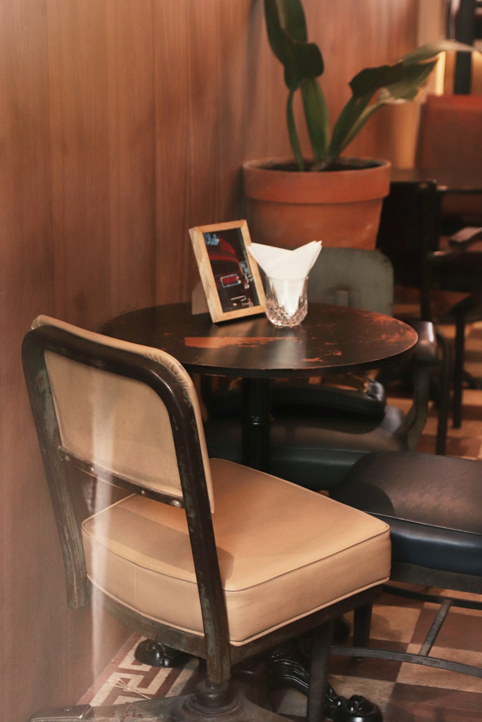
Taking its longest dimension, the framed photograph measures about 0.19 metres.
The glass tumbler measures 0.08 metres across.
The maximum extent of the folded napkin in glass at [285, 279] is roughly 0.15 metres.
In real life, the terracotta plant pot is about 0.34 metres long.
